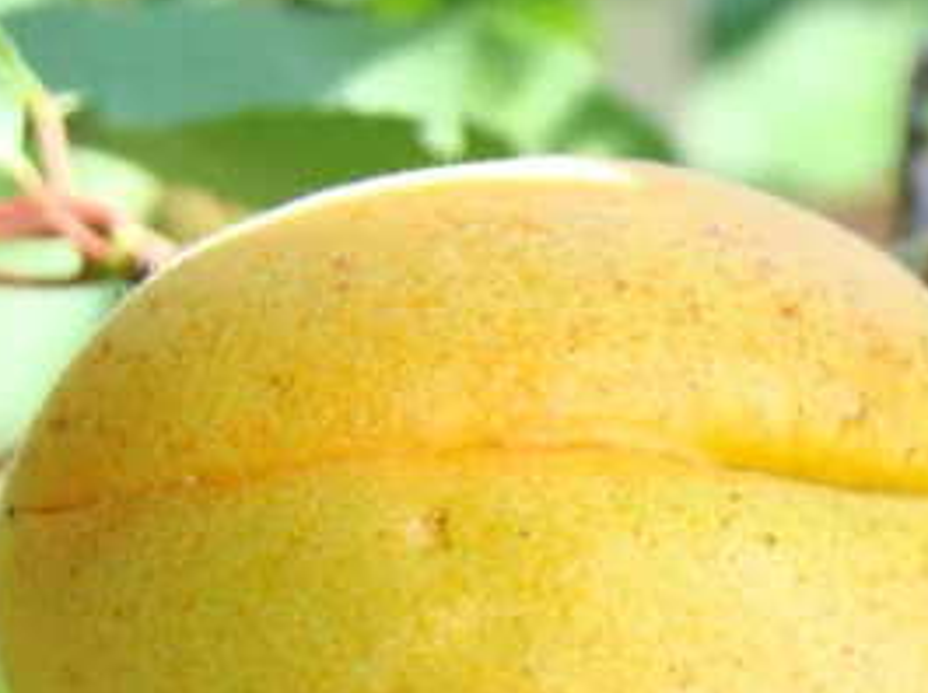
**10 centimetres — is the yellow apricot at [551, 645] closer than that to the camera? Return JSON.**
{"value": false}

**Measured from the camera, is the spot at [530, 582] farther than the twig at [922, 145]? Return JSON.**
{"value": false}

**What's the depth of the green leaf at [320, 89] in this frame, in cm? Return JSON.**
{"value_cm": 24.2}

